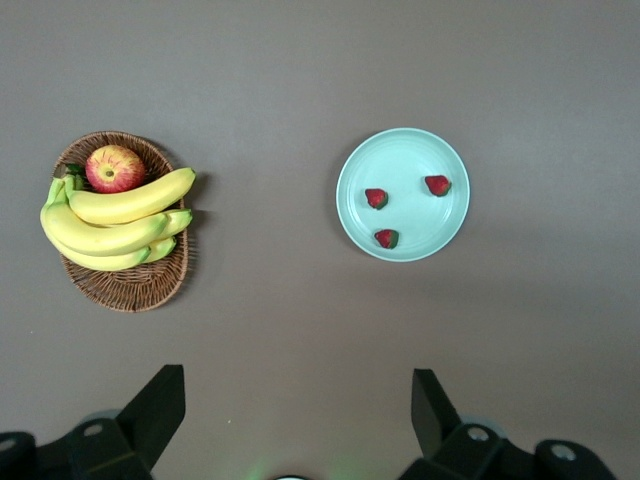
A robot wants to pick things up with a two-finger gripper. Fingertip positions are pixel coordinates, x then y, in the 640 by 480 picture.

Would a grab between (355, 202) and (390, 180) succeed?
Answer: Yes

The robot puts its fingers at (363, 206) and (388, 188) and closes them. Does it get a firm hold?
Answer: Yes

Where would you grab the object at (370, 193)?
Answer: [[362, 206], [390, 188]]

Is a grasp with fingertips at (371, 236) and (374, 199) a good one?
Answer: No

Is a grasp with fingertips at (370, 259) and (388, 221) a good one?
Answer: Yes

